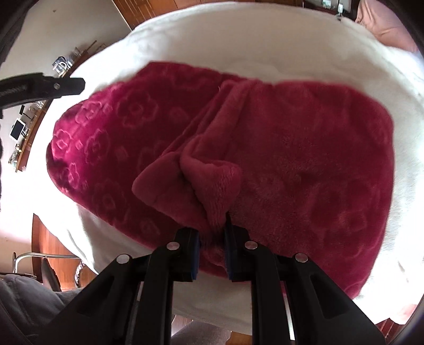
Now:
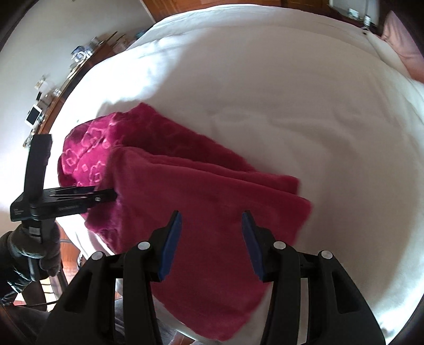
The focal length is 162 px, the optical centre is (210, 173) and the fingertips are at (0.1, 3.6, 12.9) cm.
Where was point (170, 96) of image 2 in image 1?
[180, 58]
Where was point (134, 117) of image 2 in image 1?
[144, 75]
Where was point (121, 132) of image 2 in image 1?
[126, 89]
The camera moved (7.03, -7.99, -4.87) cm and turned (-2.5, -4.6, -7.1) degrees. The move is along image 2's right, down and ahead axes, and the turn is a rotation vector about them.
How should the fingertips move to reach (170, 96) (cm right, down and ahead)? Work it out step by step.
In image 1: (180, 58)
Lens distortion: too large to triangulate
Depth ≈ 29.6 cm
Right of the camera ≈ -8.2 cm
Down from the camera ≈ -15.5 cm
From the fingertips = (right, down, depth) − fingertips = (-8.2, -15.5, 29.6) − (0.1, 3.6, 12.9) = (-8.3, -19.1, 16.7) cm
Between the fingers? no
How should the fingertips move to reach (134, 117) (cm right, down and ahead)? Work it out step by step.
In image 1: (144, 75)
Lens distortion: too large to triangulate
Depth ≈ 26.6 cm
Right of the camera ≈ -14.2 cm
Down from the camera ≈ -10.3 cm
From the fingertips = (right, down, depth) − fingertips = (-14.2, -10.3, 26.6) − (0.1, 3.6, 12.9) = (-14.3, -13.9, 13.7) cm
Between the fingers? no
